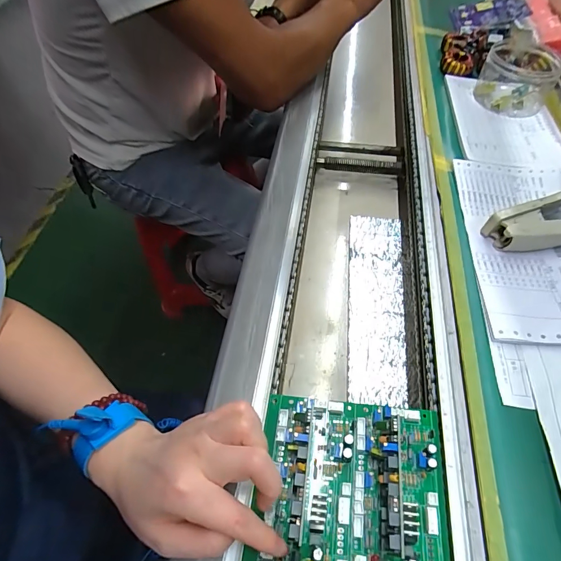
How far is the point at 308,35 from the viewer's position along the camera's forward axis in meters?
0.50

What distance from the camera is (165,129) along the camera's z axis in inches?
27.75

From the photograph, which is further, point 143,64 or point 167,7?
point 143,64

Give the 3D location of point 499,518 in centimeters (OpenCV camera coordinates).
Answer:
(14.3, 15.5, 21.8)

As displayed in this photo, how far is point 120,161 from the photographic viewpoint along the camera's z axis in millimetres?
738

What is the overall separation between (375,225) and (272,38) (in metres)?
0.27

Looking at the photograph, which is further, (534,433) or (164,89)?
(164,89)

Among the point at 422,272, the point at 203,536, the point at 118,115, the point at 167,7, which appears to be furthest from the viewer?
the point at 118,115

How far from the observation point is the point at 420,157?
17.98 inches

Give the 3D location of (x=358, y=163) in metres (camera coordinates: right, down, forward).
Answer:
(0.126, -0.180, 0.574)

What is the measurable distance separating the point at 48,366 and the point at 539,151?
22.94 inches

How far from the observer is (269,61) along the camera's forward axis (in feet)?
1.58

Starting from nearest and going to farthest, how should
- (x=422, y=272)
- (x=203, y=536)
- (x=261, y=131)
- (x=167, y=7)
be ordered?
(x=203, y=536) < (x=422, y=272) < (x=167, y=7) < (x=261, y=131)

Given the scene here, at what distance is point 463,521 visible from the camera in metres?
0.23

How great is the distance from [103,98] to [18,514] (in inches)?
23.96

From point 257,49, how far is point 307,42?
6.5 cm

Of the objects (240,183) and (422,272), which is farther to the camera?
(240,183)

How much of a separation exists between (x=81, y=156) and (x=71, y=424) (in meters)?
0.64

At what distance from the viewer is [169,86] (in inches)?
24.31

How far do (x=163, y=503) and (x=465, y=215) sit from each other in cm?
37.2

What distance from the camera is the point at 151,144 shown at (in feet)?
2.40

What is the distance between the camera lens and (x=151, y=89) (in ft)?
2.07

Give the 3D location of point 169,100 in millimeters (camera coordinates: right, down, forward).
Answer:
(-178, -296, 646)
